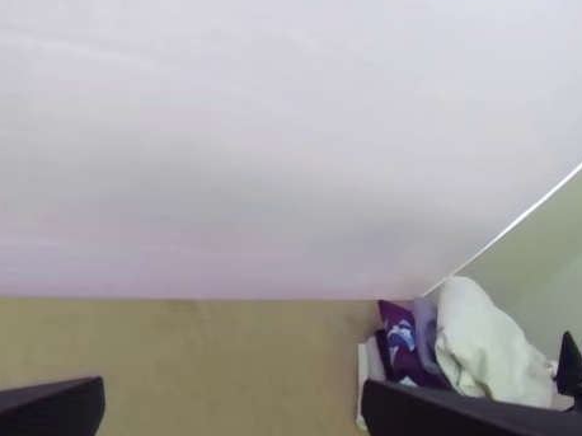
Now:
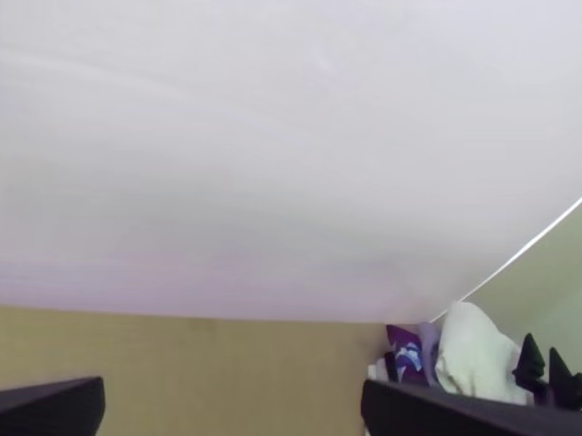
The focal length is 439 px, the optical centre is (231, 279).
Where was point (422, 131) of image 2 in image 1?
[412, 102]
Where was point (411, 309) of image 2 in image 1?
[402, 283]
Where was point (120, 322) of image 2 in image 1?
[103, 307]
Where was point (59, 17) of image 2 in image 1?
out of view
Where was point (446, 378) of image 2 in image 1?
[447, 356]
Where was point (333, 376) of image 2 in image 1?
[323, 358]
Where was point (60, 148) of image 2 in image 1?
[35, 129]
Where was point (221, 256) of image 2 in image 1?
[207, 234]
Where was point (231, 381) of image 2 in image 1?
[221, 365]
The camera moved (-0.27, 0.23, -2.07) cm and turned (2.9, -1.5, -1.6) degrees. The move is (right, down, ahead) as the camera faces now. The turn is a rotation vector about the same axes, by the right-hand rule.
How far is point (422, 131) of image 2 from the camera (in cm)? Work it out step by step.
Match in image 1: (412, 102)
Lens distortion: too large to triangulate
Estimated depth ≈ 58.3 cm
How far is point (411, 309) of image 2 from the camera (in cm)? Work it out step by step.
Match in image 1: (402, 283)
Lens distortion: too large to triangulate
Estimated depth ≈ 110.0 cm
